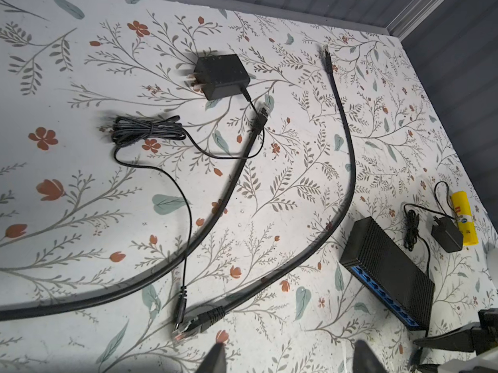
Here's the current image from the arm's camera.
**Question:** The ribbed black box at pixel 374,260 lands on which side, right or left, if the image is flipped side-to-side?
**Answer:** left

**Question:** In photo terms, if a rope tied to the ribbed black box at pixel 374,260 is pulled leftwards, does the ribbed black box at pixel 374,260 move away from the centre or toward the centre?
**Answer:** toward the centre

